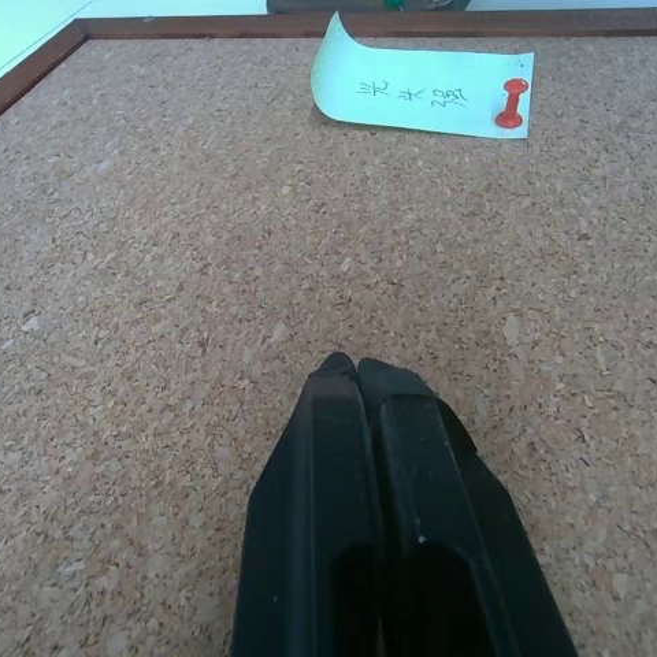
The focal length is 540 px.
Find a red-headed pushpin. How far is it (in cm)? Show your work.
Location: (511, 103)
Opposite edges: (507, 127), (516, 79)
Span in the image = √((516 - 507)² + (127 - 79)²) = 49 px
True span ≈ 1.3 cm
Distance = focal length × true span / span in the image = 540 × 1.3 / 49 = 14.3 cm
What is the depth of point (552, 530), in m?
0.086
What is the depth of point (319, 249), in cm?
13.5
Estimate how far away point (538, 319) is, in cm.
11.3
